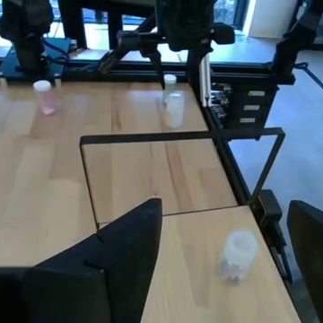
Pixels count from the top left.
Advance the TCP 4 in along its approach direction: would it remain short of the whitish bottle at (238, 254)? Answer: Yep
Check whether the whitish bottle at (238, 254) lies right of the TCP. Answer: Yep
